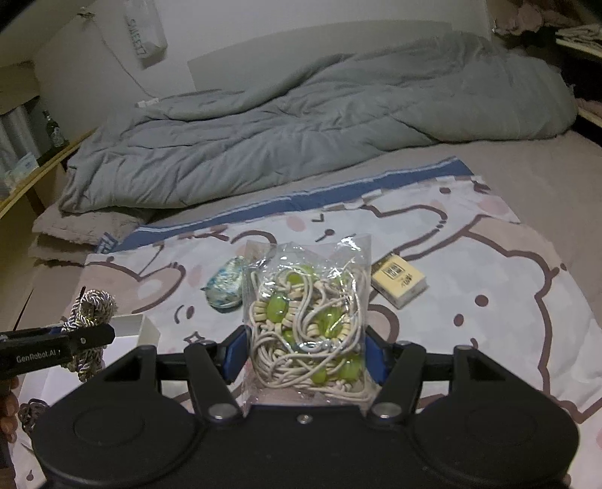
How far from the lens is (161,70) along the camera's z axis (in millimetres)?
856

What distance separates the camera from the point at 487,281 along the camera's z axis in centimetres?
31.9

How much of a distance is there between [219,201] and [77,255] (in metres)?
0.47

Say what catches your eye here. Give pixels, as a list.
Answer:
- dark bottle (53,132)

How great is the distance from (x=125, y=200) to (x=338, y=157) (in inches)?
22.57

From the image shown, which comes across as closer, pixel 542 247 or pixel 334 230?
pixel 542 247

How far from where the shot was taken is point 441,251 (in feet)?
1.25

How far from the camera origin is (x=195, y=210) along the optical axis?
69.2 centimetres

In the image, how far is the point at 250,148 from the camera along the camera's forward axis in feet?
2.18

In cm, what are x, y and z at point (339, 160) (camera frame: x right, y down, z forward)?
(7.9, -24.8, 65.6)

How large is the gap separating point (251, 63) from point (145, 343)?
104.9cm

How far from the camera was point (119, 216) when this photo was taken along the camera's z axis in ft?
2.16

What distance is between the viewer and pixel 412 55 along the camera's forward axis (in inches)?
28.52

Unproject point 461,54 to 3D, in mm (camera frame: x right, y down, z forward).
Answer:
(561, -754, 696)

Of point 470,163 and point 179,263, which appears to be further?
point 470,163

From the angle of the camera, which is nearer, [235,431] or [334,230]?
[235,431]

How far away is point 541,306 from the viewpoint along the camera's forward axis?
264 mm

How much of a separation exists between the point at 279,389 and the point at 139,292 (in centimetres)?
48.2
